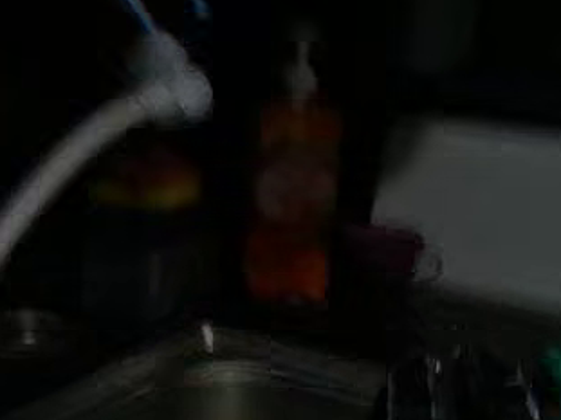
In terms of distance to the camera, between pixel (165,199) and pixel (513,309) the larger belongs to pixel (513,309).
Comparing pixel (302,332) with pixel (533,91), the object at greater depth is pixel (533,91).
Pixel (415,258) has a depth from the camera of 792 mm.
A string stretched from pixel (302,332) to pixel (513,309) would measure 249 mm.
The camera is separated from pixel (502,294) by 813 mm.
In this image, the depth of pixel (386,137) is roughly 888 mm.
distance from pixel (386,137) to pixel (165,199) is roughly 330 mm
